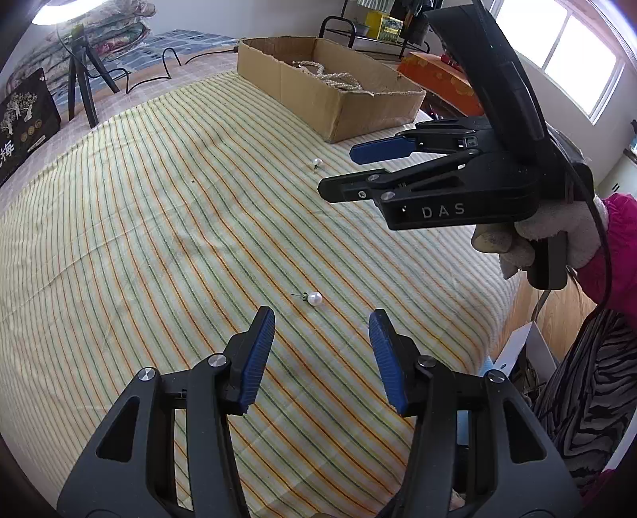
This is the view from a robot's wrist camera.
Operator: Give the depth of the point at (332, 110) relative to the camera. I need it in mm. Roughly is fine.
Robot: 211mm
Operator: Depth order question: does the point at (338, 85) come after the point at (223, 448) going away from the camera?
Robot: Yes
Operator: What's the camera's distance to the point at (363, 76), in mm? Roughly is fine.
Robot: 326mm
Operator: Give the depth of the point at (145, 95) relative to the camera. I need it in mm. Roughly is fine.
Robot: 261mm
